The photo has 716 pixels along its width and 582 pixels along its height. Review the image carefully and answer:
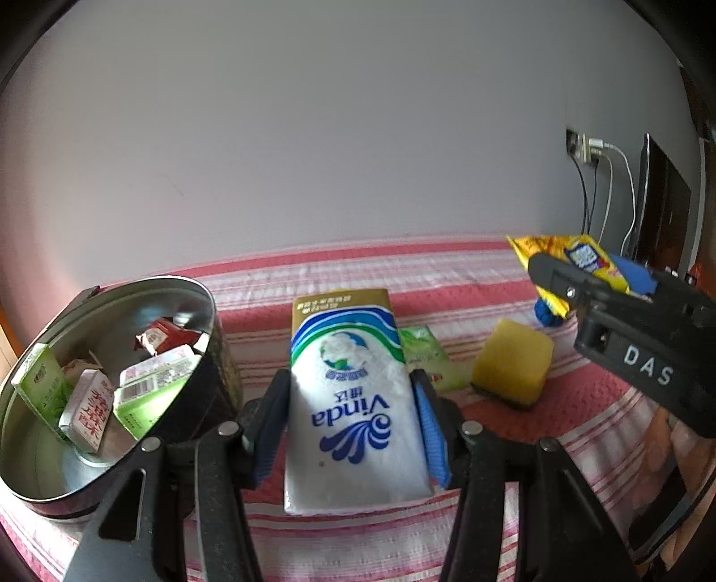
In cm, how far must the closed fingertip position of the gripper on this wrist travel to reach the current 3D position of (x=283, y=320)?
15.6

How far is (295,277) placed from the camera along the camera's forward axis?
0.358 meters

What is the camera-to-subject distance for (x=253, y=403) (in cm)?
8.9

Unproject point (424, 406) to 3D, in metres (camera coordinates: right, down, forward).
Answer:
(0.027, 0.037, 0.093)

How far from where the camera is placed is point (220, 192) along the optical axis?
1.302 feet

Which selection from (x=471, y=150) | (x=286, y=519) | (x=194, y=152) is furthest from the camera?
(x=471, y=150)

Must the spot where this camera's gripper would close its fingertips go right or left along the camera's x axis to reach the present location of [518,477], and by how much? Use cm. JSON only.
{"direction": "right", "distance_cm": 5.1}

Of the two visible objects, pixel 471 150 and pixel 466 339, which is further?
pixel 471 150

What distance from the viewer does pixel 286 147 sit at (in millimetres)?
381

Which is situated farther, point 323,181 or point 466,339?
point 323,181

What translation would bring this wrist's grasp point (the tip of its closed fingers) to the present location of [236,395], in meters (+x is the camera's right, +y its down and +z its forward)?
(-0.075, 0.025, 0.035)

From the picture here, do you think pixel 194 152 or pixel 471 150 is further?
pixel 471 150

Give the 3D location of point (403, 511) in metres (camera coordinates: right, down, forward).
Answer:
(0.027, 0.104, 0.108)

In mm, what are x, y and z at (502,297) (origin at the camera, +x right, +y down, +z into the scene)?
(178, -11, 285)

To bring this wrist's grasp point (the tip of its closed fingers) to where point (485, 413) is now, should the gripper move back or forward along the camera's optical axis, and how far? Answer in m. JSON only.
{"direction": "forward", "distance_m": 0.026}

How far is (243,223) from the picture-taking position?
17.06 inches

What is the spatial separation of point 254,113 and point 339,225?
0.815 feet

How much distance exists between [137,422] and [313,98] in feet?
1.530

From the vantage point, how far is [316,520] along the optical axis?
10.6cm

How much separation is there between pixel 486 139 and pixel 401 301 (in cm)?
40.5

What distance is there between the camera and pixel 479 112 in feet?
1.261

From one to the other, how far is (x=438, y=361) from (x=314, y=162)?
1.231 feet

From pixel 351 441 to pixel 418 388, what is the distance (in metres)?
0.034

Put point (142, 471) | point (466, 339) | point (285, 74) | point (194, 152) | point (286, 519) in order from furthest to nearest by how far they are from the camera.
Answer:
point (194, 152) > point (285, 74) > point (466, 339) > point (286, 519) > point (142, 471)

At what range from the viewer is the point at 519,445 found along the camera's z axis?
0.067 metres

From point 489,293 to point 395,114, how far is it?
1.090 feet

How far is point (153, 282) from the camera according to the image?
223 mm
